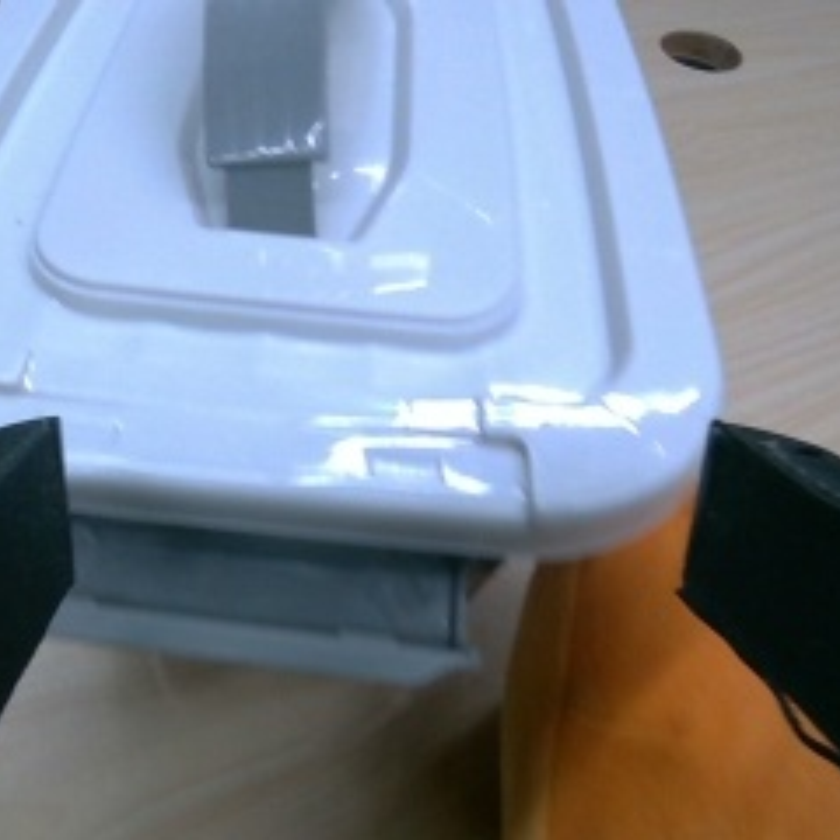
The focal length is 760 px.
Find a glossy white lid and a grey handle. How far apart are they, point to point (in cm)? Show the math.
Glossy white lid: at (271, 334), depth ≈ 14.2 cm
Grey handle: at (271, 120), depth ≈ 15.3 cm
Difference in the image plane ≈ 4.4 cm
Depth difference = 15.3 - 14.2 = 1.1 cm
Straight-line distance = √(difference in the image plane² + depth difference²) = √(4.4² + 1.1²) = 4.5 cm
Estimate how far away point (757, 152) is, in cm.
41.5
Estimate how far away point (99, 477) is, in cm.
12.2
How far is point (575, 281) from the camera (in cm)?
15.2
